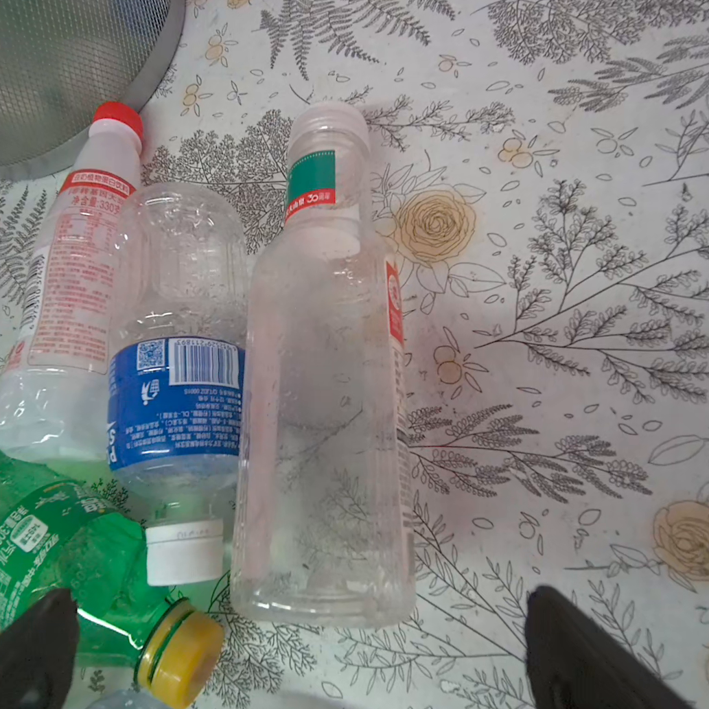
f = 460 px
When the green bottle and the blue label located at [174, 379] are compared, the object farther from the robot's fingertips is the green bottle.
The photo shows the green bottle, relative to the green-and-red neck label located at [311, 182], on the left.
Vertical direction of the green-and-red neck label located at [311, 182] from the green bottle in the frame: up
